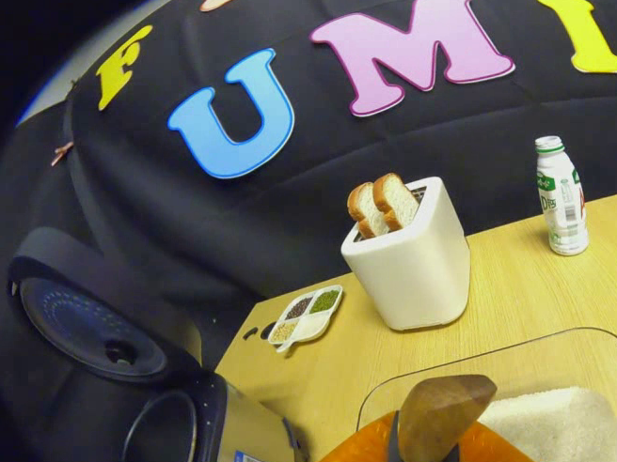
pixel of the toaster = (410, 263)
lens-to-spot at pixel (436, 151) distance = 0.579 metres.
